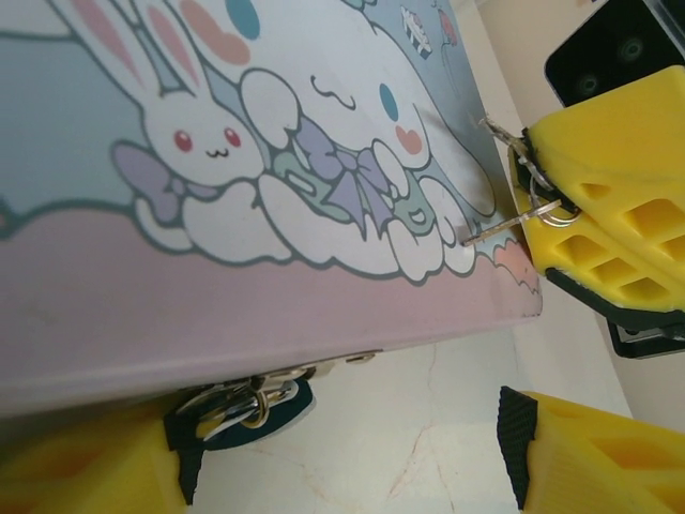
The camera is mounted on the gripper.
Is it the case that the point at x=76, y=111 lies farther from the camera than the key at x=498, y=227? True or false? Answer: false
